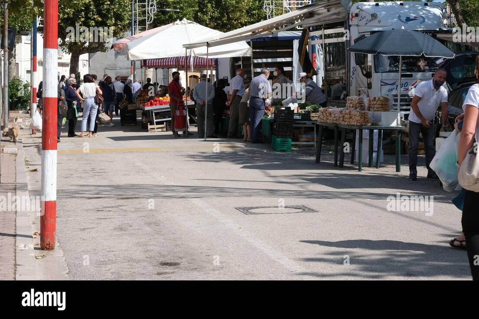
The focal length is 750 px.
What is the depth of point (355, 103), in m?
14.22
